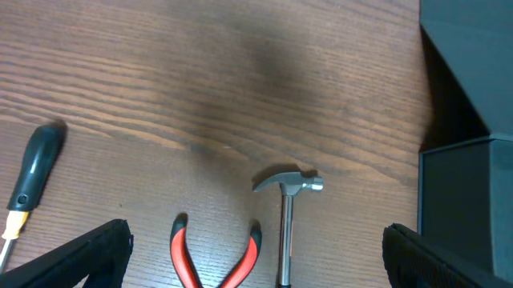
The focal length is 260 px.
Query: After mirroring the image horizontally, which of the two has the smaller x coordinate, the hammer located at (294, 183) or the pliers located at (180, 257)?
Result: The hammer
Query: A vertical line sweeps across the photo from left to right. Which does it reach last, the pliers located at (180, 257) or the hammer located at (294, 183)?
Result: The hammer
